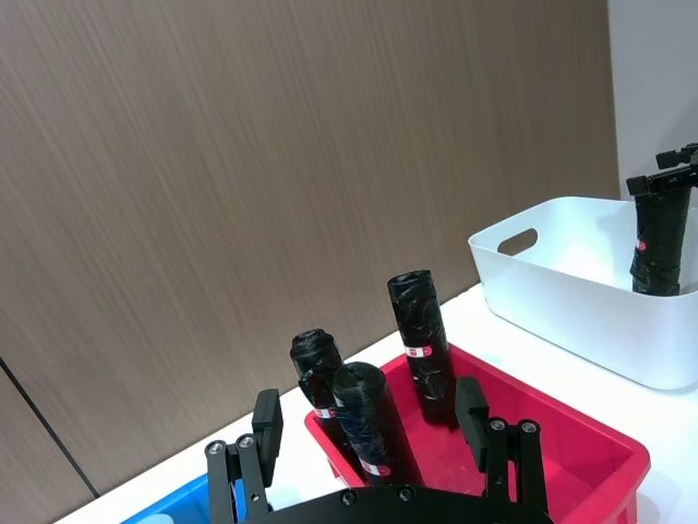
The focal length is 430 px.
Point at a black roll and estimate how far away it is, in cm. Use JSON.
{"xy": [369, 419], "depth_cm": 29.7}
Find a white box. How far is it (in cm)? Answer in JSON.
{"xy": [563, 289], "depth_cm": 46.2}
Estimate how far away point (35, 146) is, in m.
0.428
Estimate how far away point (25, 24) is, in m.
0.408
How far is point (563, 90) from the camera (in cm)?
73.7
